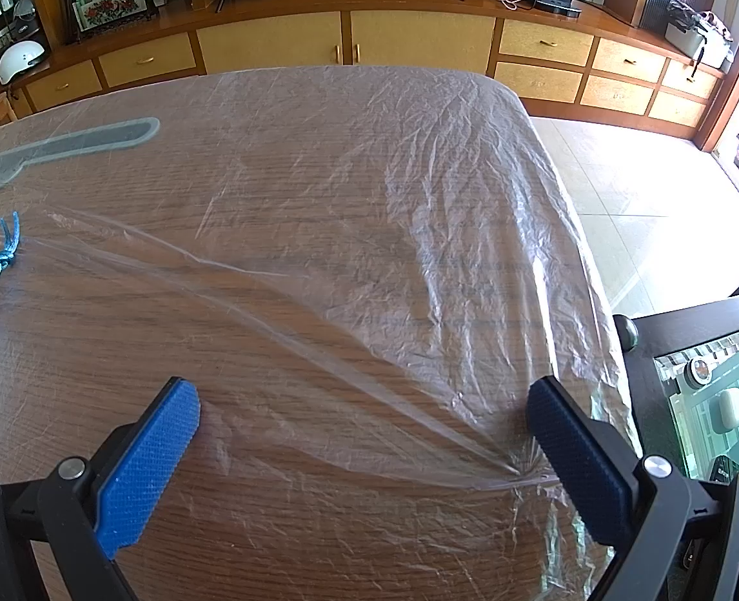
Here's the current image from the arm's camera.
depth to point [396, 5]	112.7 centimetres
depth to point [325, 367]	11.8 centimetres
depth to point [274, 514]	9.4 centimetres
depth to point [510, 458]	10.3 centimetres
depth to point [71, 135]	19.6 centimetres
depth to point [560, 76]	136.7 centimetres
